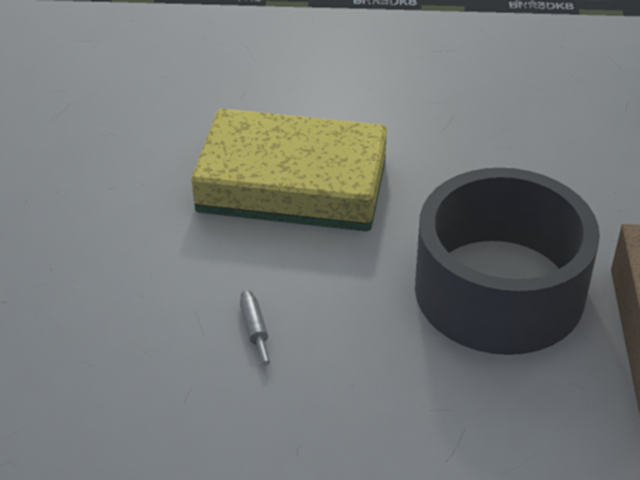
how about the plug at (254, 323), is it farther than 99 centimetres from the camera
[1] No [2] Yes
[1]
What's the distance to the spot at (540, 319) from the camera position?
[1] 56.8 centimetres [2] 40.3 centimetres
[1]
How far away does the spot at (492, 145) sit from the point where this was shot?
[1] 70.6 centimetres [2] 15.0 centimetres [3] 153.2 centimetres [4] 32.5 centimetres
[1]
For this image, is the sponge at (291, 169) less than 92 centimetres away from the camera?
[1] Yes [2] No
[1]
For the spot at (566, 9) and the spot at (450, 198), which is farther from the camera?
[1] the spot at (450, 198) [2] the spot at (566, 9)
[2]
Tell me how far it is between the sponge at (291, 169) and the spot at (540, 319).
[1] 2.3 centimetres [2] 8.7 centimetres [3] 17.0 centimetres [4] 4.4 centimetres
[3]
Can you tell how far the spot at (405, 235) is from the camera?
[1] 64.9 centimetres [2] 14.8 centimetres [3] 31.0 centimetres [4] 7.1 centimetres
[1]
